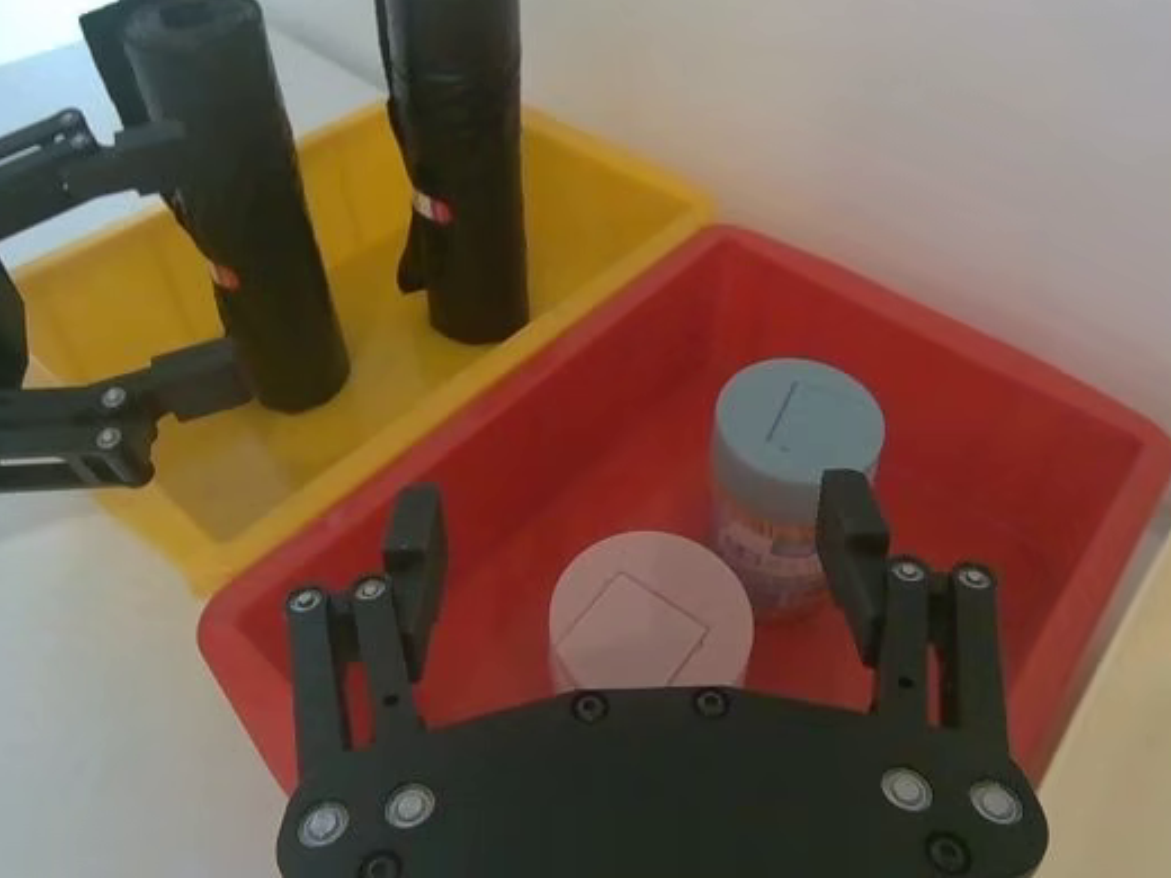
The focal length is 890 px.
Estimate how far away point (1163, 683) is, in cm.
27.9
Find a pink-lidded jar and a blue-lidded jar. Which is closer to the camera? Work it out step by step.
Pink-lidded jar: at (649, 617), depth ≈ 20.9 cm
Blue-lidded jar: at (796, 449), depth ≈ 24.8 cm
Comparison: 20.9 < 24.8
Answer: pink-lidded jar
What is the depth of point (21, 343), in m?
0.20
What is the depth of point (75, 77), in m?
0.58
